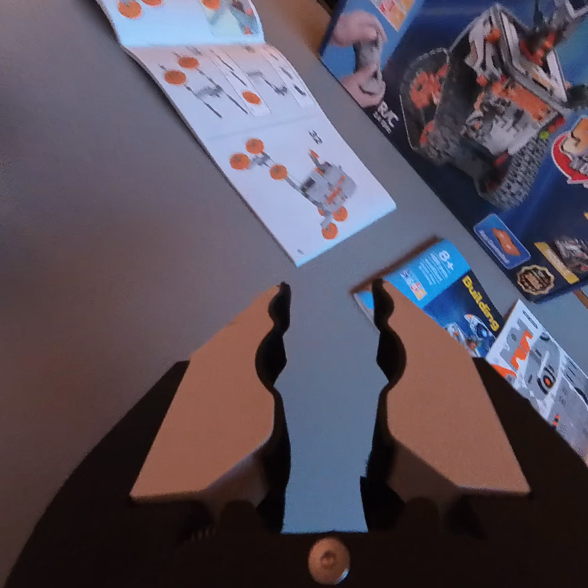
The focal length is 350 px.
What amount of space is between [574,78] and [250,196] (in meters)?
0.23

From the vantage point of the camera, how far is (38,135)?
0.679 ft

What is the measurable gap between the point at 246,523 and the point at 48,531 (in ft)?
0.11

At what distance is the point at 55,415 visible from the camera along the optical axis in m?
0.15

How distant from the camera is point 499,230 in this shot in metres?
0.30

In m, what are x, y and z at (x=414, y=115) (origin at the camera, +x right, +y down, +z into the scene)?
(0.108, -0.156, 0.311)

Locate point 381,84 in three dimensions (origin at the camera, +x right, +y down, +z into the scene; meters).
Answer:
(0.080, -0.185, 0.319)

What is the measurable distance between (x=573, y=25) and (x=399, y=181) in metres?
0.15

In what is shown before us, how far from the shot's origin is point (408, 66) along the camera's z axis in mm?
296

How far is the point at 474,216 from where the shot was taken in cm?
31.5

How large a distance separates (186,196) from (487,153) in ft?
0.78

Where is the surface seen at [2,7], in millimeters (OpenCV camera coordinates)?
(-164, -163, 235)

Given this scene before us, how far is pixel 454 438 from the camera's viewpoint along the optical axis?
6.7 centimetres

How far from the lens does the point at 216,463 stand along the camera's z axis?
68 mm

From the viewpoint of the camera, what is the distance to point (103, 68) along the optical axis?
0.800 feet

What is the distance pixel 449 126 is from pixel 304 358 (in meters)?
0.24

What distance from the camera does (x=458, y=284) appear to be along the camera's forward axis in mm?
280
